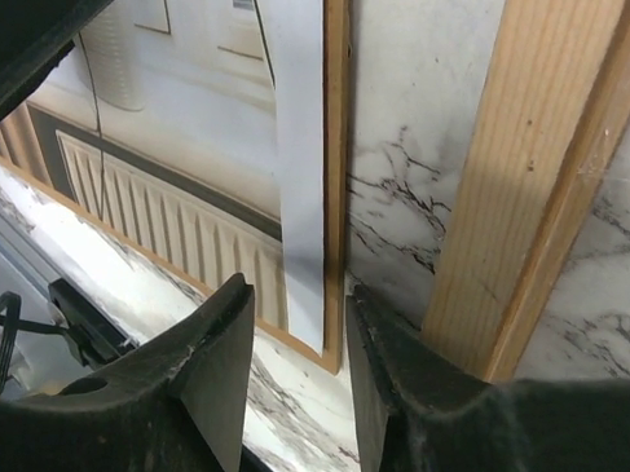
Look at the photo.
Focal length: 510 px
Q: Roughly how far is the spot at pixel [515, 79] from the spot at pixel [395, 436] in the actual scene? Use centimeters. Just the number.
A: 6.4
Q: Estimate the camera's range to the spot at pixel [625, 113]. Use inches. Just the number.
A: 3.3
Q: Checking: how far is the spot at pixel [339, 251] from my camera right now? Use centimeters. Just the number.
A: 14.5
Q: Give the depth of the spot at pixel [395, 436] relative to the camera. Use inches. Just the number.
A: 2.6
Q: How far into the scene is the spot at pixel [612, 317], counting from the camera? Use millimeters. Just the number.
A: 102
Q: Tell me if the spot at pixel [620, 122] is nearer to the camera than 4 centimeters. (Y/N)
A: N
